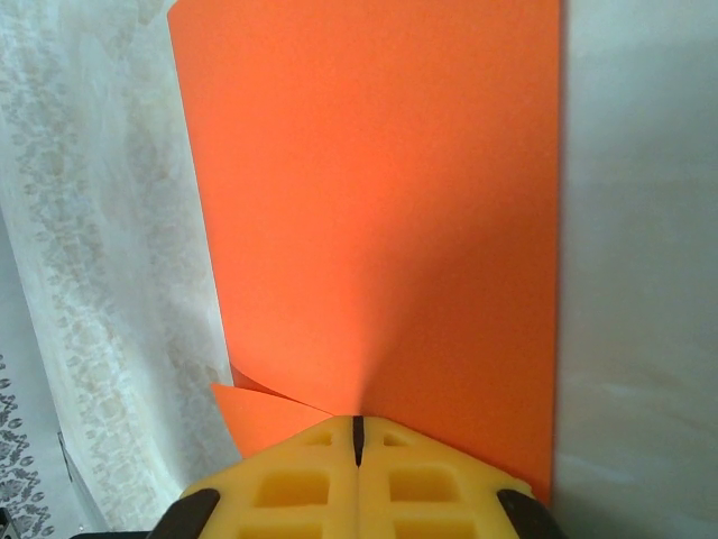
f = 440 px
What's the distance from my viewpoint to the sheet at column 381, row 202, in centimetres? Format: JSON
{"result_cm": 7.5}

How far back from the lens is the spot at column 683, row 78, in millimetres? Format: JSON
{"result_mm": 44}

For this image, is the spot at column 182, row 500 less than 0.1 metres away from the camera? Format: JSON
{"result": true}

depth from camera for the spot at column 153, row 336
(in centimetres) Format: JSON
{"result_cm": 18.9}

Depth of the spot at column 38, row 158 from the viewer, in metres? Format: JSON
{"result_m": 0.279}

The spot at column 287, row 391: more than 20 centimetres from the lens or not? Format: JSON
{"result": false}

